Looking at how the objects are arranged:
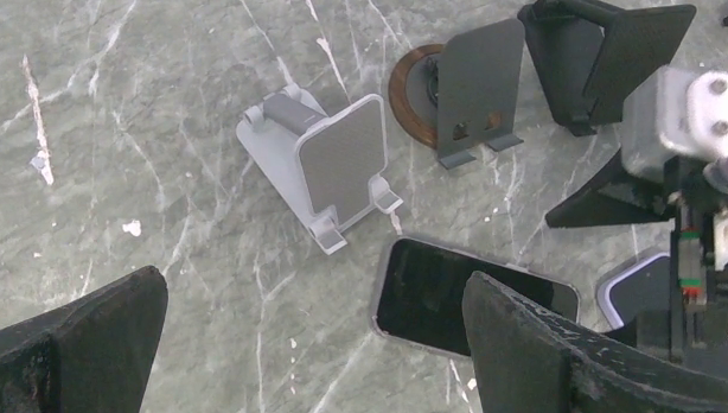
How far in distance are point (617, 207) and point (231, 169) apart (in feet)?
0.86

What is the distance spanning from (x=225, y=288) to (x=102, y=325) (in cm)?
24.6

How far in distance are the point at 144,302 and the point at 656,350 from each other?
208mm

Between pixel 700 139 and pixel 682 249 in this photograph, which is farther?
pixel 682 249

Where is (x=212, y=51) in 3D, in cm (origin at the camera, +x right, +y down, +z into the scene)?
(-11.9, -12.1, 39.6)

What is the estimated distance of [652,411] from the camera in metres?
0.06

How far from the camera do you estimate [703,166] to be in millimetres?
200

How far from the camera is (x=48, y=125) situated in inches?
13.89

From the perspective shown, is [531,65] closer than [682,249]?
No

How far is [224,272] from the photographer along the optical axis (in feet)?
1.14

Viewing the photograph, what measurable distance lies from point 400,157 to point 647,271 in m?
0.21

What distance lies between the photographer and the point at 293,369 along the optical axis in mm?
339

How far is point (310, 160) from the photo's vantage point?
0.975ft

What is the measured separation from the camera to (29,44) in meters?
0.37

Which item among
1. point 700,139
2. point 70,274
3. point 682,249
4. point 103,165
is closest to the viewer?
point 700,139

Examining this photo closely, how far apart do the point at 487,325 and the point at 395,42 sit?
1.143 feet

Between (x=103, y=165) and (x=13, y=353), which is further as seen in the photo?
(x=103, y=165)

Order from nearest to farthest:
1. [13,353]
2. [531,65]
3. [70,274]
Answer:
[13,353]
[70,274]
[531,65]

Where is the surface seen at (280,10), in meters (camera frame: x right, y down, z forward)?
(-0.069, -0.161, 0.419)

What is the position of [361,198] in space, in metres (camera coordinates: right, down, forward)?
(-0.003, -0.005, 0.357)

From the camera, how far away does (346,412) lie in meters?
0.34

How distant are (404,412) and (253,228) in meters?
0.16

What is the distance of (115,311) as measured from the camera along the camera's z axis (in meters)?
0.11
